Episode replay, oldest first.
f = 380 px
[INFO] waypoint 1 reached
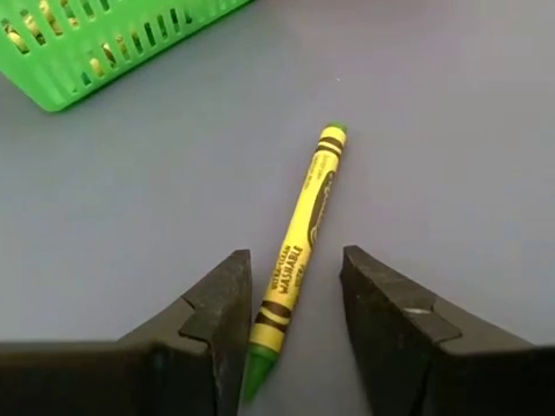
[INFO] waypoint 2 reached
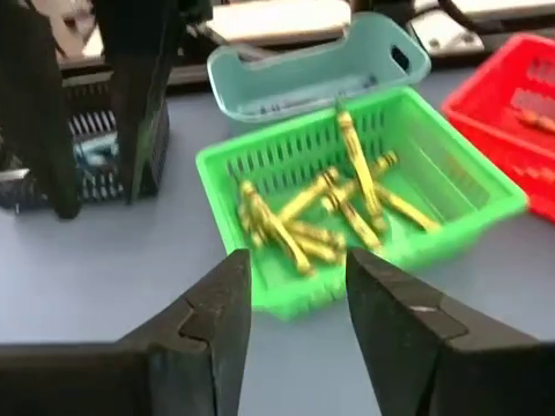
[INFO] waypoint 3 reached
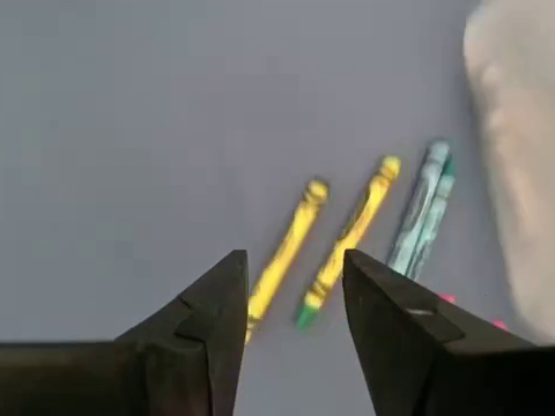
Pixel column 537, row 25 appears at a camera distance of 183 millimetres.
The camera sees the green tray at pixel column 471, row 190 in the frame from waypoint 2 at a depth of 222 millimetres.
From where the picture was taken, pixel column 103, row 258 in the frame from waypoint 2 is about 263 millimetres away.
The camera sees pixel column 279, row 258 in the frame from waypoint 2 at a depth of 247 millimetres.
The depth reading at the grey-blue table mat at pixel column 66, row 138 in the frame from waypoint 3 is 153 millimetres.
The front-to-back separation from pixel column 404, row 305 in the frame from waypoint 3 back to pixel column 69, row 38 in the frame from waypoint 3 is 79 millimetres.
